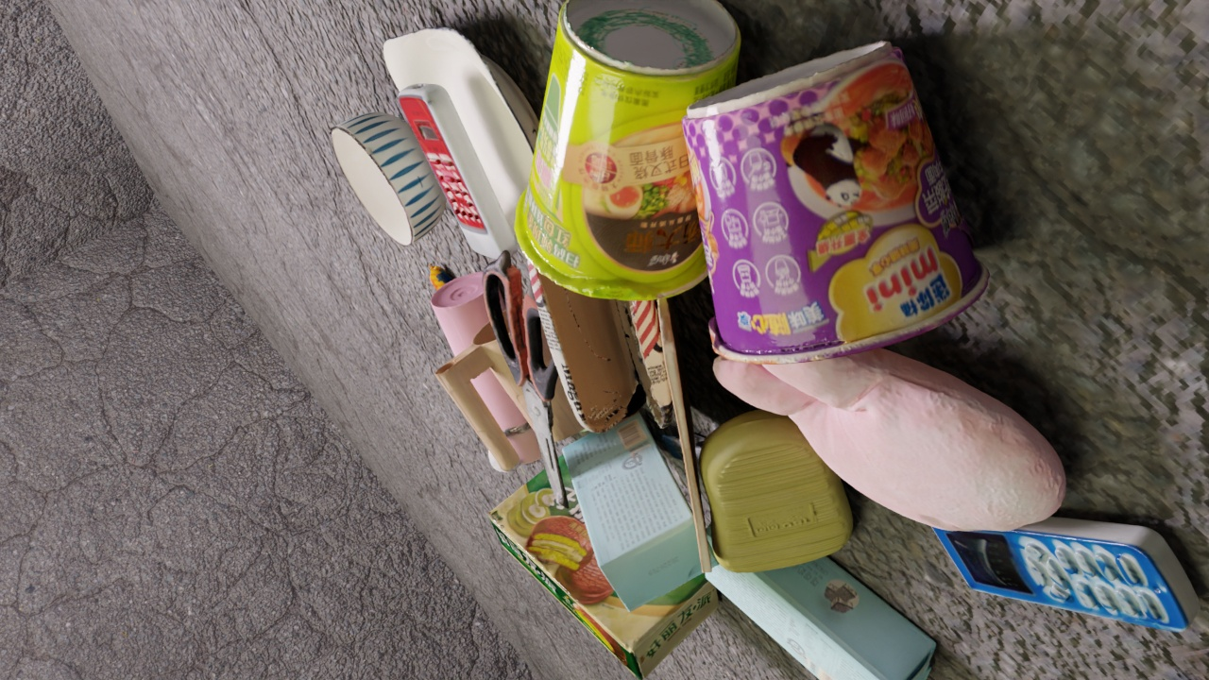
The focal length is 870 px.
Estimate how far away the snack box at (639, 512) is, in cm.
67.2
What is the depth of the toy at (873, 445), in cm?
40.8
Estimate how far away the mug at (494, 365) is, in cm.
72.1
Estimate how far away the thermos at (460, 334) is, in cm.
85.5
